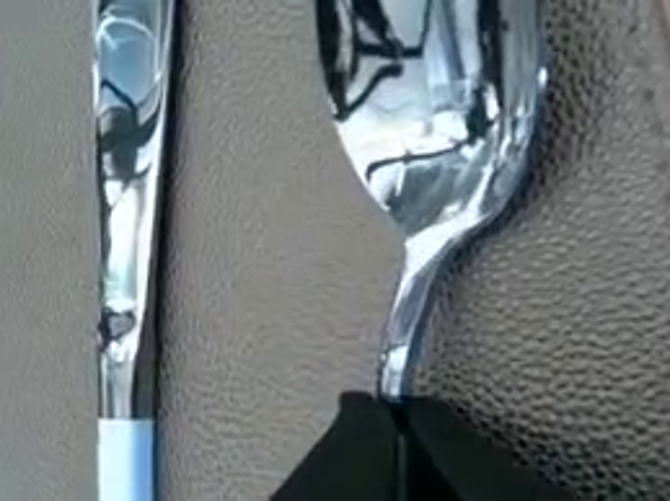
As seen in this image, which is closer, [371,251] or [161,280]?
[371,251]

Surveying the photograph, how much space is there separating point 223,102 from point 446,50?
0.04 m

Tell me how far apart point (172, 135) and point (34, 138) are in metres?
0.04

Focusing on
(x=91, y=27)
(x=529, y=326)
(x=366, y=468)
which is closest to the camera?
(x=366, y=468)

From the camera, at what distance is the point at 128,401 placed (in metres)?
0.14

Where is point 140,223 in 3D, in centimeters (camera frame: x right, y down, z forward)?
(-3.2, -0.4, 13.7)

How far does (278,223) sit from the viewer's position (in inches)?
4.94

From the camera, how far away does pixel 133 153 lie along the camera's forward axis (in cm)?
13.8

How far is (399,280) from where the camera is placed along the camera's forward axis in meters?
0.11

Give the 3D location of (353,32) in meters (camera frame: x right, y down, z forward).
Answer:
(0.002, -0.027, 0.106)

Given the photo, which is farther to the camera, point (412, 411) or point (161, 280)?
point (161, 280)

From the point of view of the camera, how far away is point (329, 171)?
0.391ft

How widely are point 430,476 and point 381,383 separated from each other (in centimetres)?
2.7

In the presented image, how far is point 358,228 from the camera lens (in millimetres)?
116

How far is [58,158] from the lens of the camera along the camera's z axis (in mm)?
159

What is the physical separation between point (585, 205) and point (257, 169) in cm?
5.2

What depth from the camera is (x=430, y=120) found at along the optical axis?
0.334 ft

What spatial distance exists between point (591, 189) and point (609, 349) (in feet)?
0.06

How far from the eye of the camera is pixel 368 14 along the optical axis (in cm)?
10.5

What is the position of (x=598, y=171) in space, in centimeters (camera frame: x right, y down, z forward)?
(3.0, -0.9, 9.5)

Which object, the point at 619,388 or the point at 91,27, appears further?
the point at 91,27

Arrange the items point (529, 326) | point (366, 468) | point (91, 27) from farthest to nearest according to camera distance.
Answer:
point (91, 27)
point (529, 326)
point (366, 468)

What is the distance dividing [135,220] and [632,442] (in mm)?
84
